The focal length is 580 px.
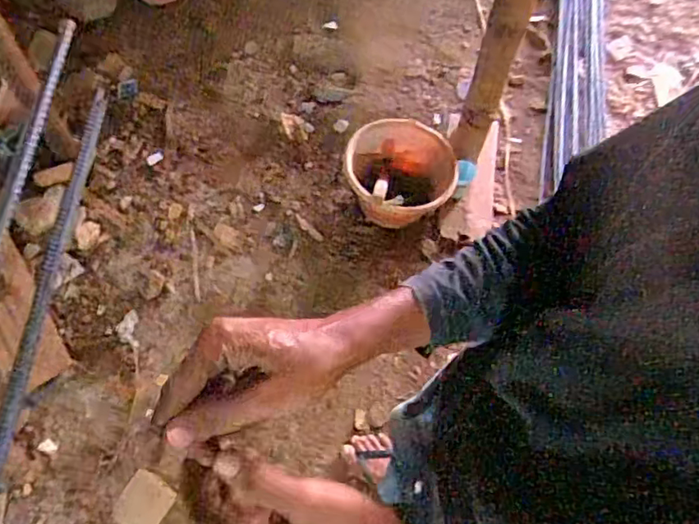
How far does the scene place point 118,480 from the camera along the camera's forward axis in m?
1.310

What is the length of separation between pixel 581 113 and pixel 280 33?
0.905 metres

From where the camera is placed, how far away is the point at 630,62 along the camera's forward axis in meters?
1.774

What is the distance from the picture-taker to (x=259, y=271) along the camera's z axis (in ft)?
4.894

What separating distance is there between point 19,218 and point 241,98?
27.25 inches

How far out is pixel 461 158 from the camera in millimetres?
1475

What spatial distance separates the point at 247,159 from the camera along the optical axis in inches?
64.28

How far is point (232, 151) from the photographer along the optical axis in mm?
1633

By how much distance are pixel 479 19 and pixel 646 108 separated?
572 mm

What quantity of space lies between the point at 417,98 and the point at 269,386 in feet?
4.722

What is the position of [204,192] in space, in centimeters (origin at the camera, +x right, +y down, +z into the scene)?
(-40.1, -19.2, 158.5)

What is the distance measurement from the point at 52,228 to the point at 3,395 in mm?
459

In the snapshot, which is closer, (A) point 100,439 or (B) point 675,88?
(A) point 100,439

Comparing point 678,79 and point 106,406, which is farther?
point 678,79

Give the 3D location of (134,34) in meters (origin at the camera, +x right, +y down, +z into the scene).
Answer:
(-0.675, -0.710, 1.794)

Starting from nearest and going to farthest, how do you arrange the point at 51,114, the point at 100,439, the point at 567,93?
the point at 100,439 < the point at 51,114 < the point at 567,93

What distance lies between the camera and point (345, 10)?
1725 mm

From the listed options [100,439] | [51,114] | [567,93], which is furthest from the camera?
[567,93]

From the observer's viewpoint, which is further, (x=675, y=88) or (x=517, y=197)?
(x=675, y=88)

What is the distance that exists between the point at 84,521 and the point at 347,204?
100.0 centimetres

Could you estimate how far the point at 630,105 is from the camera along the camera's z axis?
1.733 meters

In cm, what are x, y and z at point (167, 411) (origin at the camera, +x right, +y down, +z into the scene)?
(-11.8, 9.8, 37.0)

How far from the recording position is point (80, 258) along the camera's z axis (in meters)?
1.534
